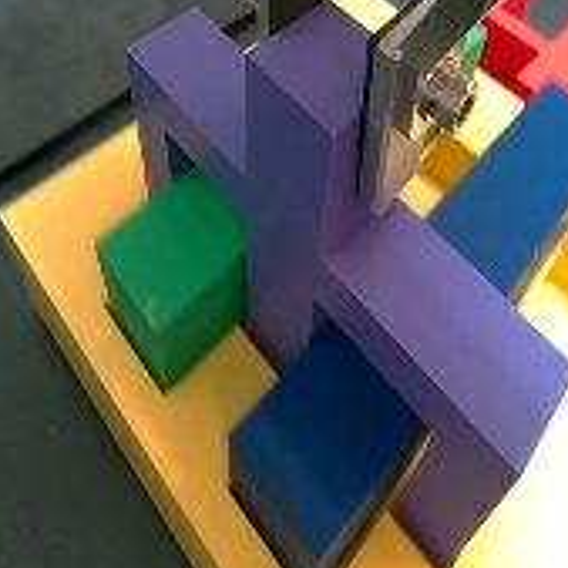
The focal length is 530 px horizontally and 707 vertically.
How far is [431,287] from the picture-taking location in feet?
0.466

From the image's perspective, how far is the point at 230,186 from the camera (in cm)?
16.9

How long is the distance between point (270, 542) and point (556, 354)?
0.304 ft

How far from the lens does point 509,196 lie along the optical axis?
0.664ft

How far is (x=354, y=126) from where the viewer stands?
122 mm

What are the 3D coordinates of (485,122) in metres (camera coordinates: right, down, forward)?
(0.105, -0.063, 0.266)

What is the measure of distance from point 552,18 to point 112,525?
42.8 centimetres

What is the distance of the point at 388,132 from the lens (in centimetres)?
11.6

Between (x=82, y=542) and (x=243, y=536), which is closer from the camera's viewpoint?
(x=243, y=536)

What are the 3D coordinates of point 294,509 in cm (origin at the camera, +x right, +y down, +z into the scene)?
(0.3, 4.4, 14.0)

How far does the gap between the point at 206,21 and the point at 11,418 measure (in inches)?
6.15

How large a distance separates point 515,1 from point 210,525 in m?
0.365

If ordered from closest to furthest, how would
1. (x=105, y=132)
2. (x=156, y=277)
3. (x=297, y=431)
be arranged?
(x=297, y=431) < (x=156, y=277) < (x=105, y=132)

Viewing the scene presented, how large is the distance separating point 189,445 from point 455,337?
93 millimetres

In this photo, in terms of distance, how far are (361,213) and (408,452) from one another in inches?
2.17

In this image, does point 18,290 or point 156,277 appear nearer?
point 156,277

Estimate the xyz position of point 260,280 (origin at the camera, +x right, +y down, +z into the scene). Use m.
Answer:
(-0.008, -0.001, 0.181)

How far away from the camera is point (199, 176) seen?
196mm

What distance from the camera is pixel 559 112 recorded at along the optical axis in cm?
22.9

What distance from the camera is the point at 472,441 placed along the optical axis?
5.09 inches

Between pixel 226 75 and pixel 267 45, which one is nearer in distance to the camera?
pixel 267 45

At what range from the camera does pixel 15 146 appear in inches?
11.88

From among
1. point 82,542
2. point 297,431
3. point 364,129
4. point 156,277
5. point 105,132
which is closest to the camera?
point 364,129
